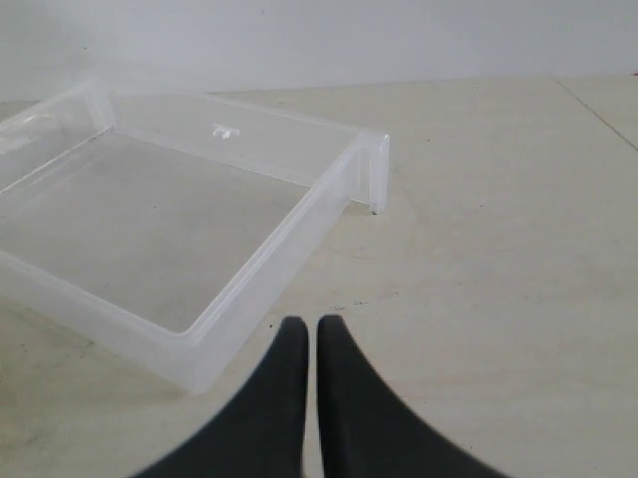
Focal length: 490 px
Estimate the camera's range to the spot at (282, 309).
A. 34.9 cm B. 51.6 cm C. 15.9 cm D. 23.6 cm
A. 34.9 cm
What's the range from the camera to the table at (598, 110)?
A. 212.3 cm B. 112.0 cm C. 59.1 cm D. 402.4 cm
C. 59.1 cm
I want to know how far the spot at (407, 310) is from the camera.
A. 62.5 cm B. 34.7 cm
B. 34.7 cm
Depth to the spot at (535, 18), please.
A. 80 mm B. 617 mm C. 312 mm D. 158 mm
B. 617 mm
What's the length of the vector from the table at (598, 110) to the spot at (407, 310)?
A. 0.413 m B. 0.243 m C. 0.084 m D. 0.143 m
A. 0.413 m
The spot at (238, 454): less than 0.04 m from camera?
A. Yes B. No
B. No
